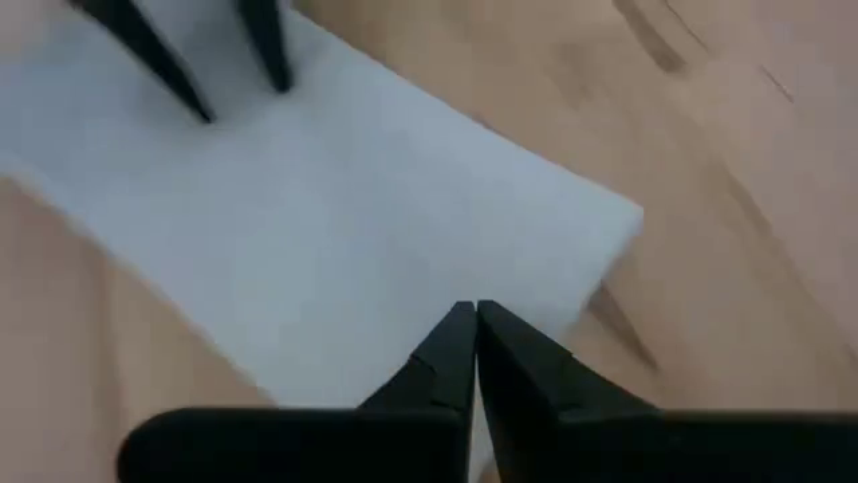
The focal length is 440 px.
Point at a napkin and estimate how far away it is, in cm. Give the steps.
Position in the image: (335, 230)
Edges: (205, 334), (367, 56)
Size in pixels = sqrt((367 - 205)^2 + (334 - 56)^2) = 322 px
Actual size: about 12.1 cm
Depth = focal length * actual size / size in pixels = 440 * 12.1 / 322 = 16.5 cm
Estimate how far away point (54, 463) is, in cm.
13.7
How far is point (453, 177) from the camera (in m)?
0.156
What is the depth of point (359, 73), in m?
0.173
